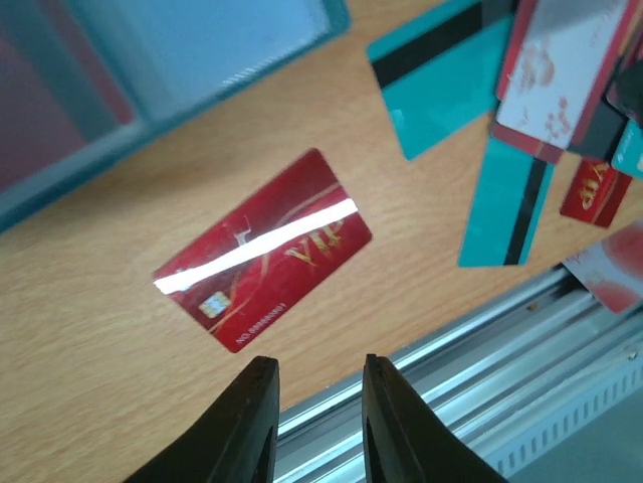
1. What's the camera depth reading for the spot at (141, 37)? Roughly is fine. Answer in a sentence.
By my estimate, the spot at (141, 37) is 12cm from the camera.
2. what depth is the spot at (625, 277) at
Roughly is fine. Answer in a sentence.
Measured from the camera, the spot at (625, 277) is 27cm away.
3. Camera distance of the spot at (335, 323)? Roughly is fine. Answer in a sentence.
Relative to the camera, the spot at (335, 323) sits at a depth of 20cm.
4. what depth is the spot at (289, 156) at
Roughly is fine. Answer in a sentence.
The camera is separated from the spot at (289, 156) by 16cm.
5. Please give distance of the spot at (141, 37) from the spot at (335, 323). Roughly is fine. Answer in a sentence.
The distance separating the spot at (141, 37) and the spot at (335, 323) is roughly 14cm.
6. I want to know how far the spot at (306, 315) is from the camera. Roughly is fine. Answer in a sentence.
The spot at (306, 315) has a depth from the camera of 19cm.
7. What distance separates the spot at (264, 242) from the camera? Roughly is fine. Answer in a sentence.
In this image, the depth of the spot at (264, 242) is roughly 17cm.
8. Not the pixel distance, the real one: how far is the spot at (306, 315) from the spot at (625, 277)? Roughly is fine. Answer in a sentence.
The actual distance between the spot at (306, 315) and the spot at (625, 277) is close to 24cm.
